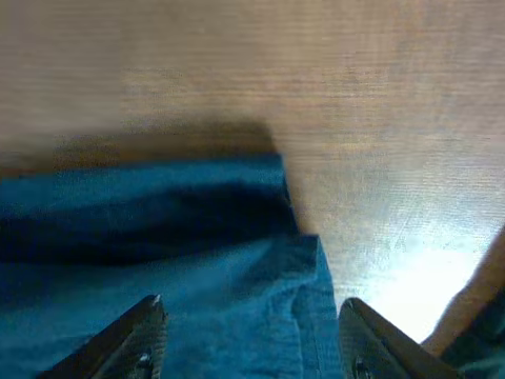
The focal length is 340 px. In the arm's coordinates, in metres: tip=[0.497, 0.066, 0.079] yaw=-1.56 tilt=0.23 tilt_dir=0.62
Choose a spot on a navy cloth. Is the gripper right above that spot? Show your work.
Navy cloth: at (47, 248)
Spot straight below the gripper: (274, 219)
Offset right in the picture ≈ -0.129 m
Offset up in the picture ≈ -0.025 m
Picture right, in the arm's axes = (cos(yaw), sin(yaw)) = (cos(-1.56), sin(-1.56)) = (0.011, -1.000)
Picture up, in the arm's axes = (-sin(yaw), cos(yaw)) = (1.000, 0.011)
Move = offset right * picture right + offset up * picture up = -0.129 * (0.011, -1.000) + (-0.025) * (1.000, 0.011) = (-0.026, 0.129) m
Target = tip + move = (0.497, 0.066) + (-0.026, 0.129) = (0.471, 0.195) m
Distance to move = sqrt((-0.026)^2 + 0.129^2) = 0.132 m
Lined up (within 0.02 m)? 0.132 >= 0.02, so no
